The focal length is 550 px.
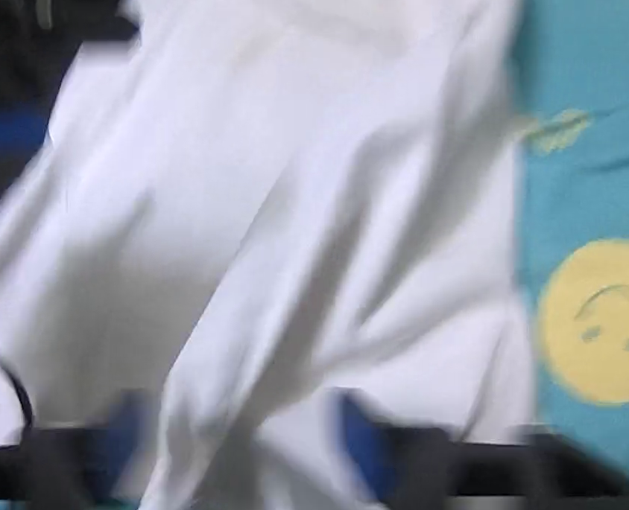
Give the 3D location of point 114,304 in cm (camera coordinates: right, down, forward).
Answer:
(-11.0, 2.8, 29.2)

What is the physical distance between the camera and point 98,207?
32.8 cm

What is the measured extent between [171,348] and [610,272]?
8.38 inches

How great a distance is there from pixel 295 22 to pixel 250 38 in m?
0.034

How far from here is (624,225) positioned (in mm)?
231

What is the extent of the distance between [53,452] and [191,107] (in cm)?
29.9

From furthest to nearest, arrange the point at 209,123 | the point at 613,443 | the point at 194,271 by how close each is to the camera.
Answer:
1. the point at 209,123
2. the point at 194,271
3. the point at 613,443

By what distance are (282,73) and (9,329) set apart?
0.234 metres

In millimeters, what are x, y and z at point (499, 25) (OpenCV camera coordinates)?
(110, -130, 287)

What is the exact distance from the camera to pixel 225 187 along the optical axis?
302 millimetres

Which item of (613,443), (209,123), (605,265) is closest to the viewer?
(613,443)

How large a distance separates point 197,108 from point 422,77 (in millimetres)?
153

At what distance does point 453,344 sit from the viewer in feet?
0.715

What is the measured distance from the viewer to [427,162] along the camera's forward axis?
9.58 inches

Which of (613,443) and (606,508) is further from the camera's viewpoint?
(613,443)

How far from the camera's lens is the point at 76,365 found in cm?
28.0

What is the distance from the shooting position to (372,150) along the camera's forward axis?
0.817 feet

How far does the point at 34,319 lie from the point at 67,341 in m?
0.030

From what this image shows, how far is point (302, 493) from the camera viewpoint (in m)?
0.207

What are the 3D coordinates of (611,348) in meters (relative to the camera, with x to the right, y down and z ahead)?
(0.126, 0.038, 0.207)

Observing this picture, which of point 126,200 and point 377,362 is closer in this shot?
point 377,362

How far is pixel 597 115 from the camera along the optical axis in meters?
0.266

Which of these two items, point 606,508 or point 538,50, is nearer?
point 606,508
